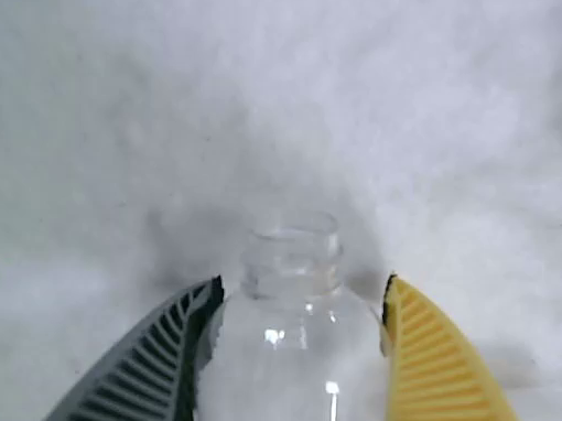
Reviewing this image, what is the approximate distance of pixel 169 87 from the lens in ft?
0.396

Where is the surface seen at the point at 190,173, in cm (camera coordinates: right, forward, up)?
(-2.3, 12.6, 0.9)

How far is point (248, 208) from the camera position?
0.421 feet

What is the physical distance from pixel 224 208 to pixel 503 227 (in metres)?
0.072

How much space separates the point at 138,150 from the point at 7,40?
0.039m

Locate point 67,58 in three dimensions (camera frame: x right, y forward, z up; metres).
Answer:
(-0.051, 0.120, 0.036)

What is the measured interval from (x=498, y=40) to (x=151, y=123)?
0.084 metres

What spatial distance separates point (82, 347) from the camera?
14.0 centimetres

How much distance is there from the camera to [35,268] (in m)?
0.134

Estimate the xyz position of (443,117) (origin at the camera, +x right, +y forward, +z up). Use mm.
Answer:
(39, 121, 22)

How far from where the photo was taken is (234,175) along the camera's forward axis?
12.6cm

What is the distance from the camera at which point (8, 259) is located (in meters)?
0.133

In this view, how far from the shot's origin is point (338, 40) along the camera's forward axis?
117mm

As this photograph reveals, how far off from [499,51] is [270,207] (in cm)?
6.6

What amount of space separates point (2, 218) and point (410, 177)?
10.6 centimetres

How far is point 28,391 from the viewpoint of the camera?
14.4 centimetres

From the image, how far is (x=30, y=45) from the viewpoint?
119mm

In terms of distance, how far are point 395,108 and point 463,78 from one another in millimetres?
17
